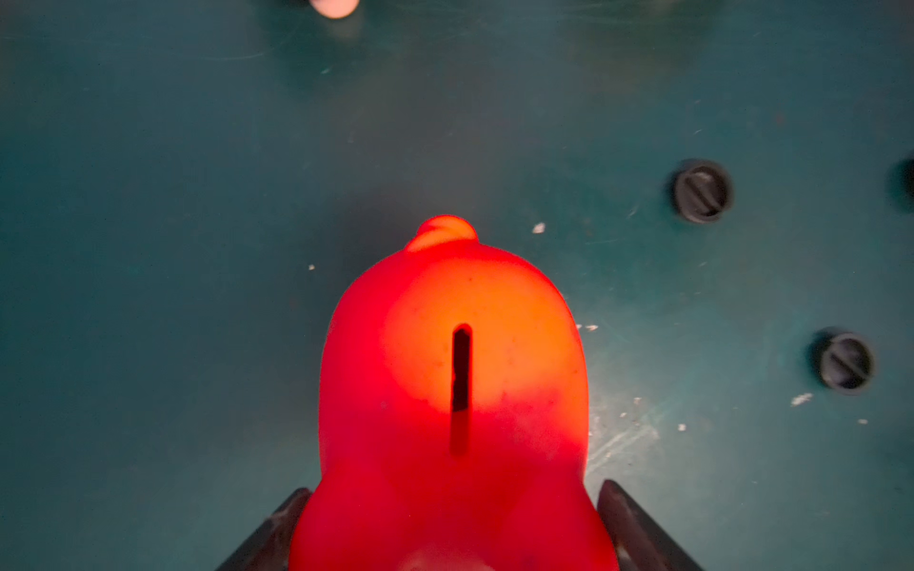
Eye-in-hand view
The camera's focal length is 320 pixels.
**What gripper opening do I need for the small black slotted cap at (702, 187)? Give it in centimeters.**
3.7 cm

